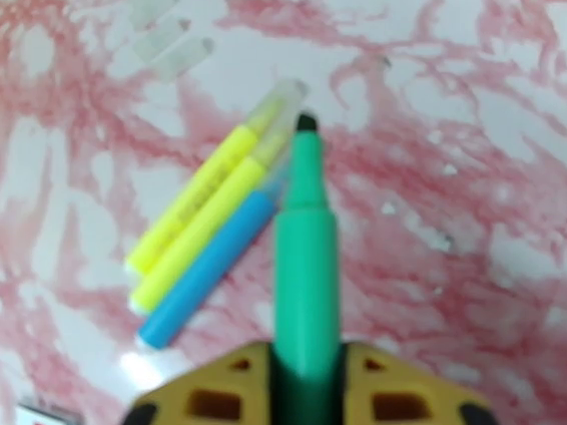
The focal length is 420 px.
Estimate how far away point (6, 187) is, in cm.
24.1
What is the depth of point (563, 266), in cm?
17.1
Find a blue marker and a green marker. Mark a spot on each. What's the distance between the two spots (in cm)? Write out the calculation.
Blue marker: pixel (251, 219), depth: about 19.4 cm
Green marker: pixel (307, 257), depth: about 8.6 cm
Gap across the image: about 2.9 cm
Depth gap = 19.4 - 8.6 = 10.8 cm
Total distance = sqrt(gap across the image^2 + depth gap^2) = sqrt(2.9^2 + 10.8^2) = 11.2 cm
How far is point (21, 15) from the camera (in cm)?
33.6
